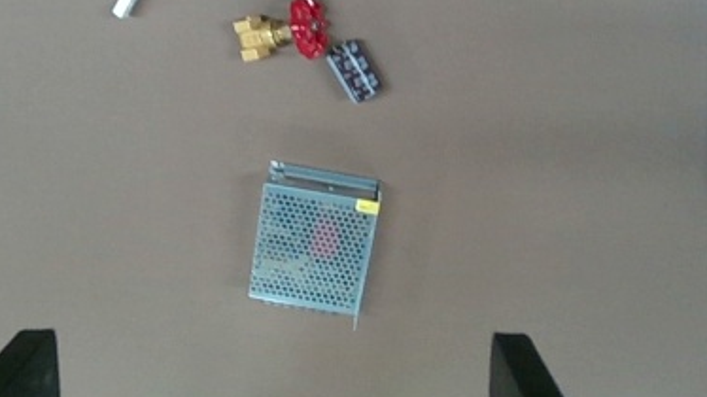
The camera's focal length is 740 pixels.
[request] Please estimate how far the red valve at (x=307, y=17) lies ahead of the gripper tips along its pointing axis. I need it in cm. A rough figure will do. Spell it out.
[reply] Forty-two centimetres
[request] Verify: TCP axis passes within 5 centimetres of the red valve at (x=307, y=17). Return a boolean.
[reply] False
